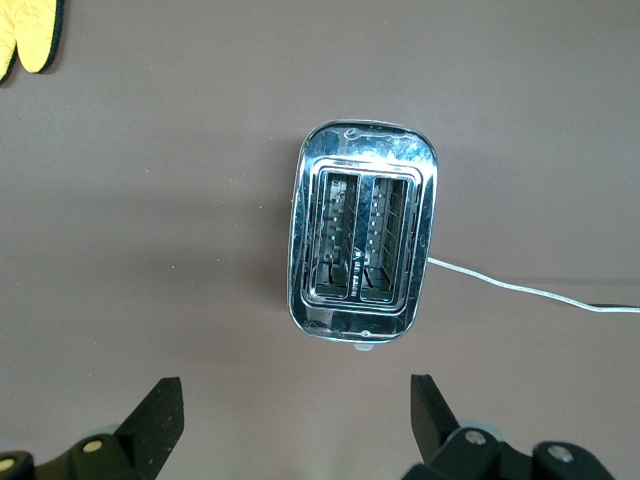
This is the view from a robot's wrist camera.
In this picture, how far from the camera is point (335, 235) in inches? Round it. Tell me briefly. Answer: Roughly 21 inches from the viewpoint.
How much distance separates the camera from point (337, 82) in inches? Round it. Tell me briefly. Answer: That's 22 inches.
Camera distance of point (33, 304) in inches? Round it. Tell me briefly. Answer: 25 inches.
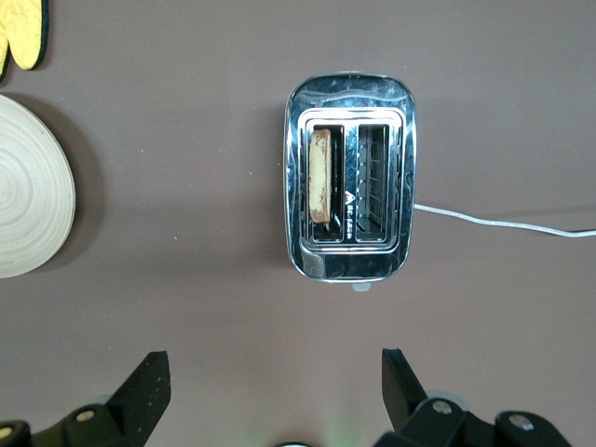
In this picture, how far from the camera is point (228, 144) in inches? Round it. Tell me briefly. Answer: Roughly 23 inches from the viewpoint.
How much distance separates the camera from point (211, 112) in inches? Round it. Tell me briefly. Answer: That's 23 inches.
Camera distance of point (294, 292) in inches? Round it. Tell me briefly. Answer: 25 inches.
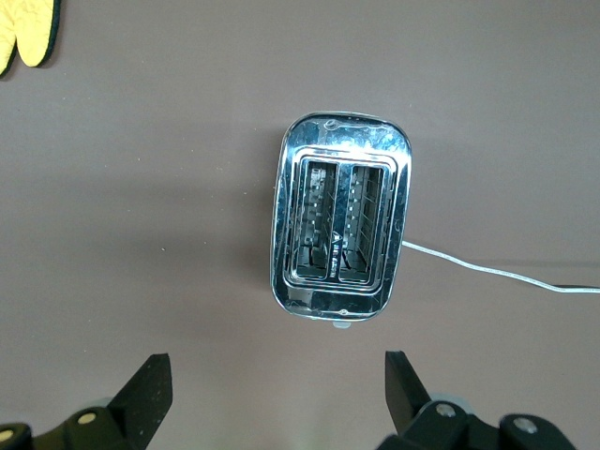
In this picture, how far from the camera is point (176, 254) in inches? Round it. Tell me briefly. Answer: Roughly 24 inches from the viewpoint.
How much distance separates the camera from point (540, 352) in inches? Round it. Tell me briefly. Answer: That's 25 inches.
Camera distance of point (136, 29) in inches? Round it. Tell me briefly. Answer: 22 inches.
